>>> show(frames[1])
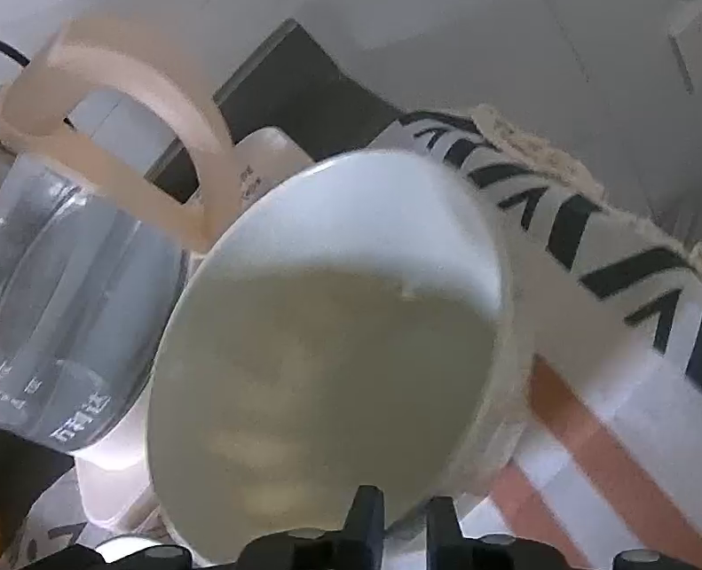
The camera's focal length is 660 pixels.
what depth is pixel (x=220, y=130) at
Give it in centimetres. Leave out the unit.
28.0
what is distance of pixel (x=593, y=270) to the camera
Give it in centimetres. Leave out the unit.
23.3
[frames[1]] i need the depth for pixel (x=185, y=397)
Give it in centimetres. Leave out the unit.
21.8
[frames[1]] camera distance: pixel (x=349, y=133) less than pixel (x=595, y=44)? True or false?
True.
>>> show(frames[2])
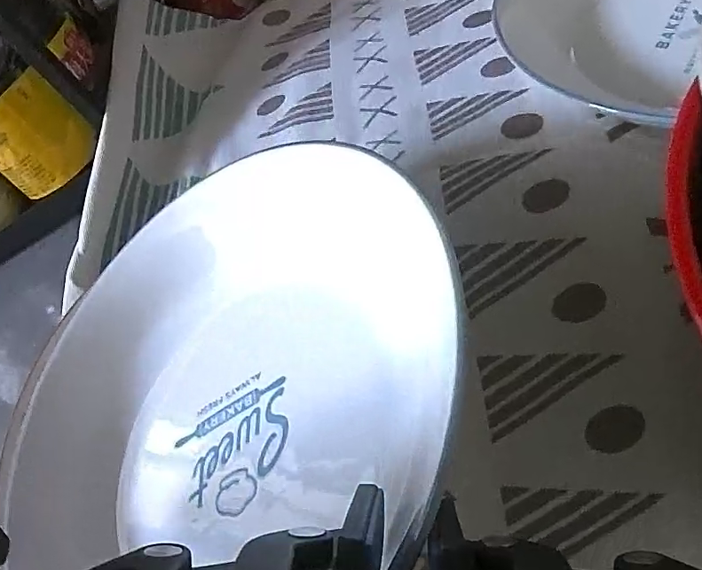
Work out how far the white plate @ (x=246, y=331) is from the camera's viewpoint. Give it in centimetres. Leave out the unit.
21.3
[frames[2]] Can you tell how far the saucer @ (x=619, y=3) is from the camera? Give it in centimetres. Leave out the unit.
26.5
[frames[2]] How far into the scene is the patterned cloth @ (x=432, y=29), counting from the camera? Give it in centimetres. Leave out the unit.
32.1
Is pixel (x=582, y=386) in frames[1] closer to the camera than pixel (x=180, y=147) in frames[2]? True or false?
True.
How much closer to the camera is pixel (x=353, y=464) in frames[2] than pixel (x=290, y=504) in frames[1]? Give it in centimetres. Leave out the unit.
3.1
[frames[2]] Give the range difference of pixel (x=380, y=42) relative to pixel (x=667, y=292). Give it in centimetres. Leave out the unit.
14.4
